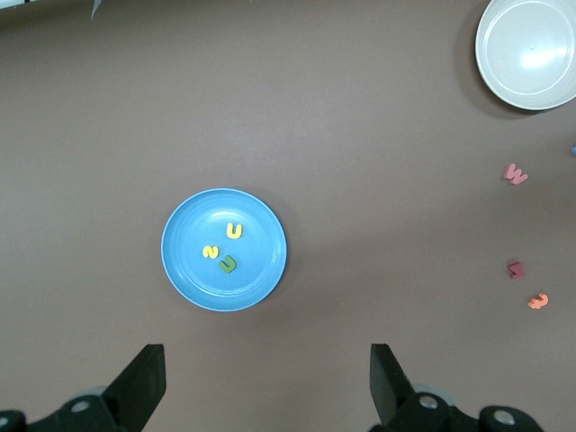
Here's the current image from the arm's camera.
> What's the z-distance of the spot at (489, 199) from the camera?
569mm
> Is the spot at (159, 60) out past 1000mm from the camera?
no
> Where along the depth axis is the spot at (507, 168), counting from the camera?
564mm
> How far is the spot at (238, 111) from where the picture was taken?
550mm
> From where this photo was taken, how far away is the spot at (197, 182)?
561mm
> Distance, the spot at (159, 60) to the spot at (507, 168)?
582mm
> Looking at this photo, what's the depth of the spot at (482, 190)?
567mm
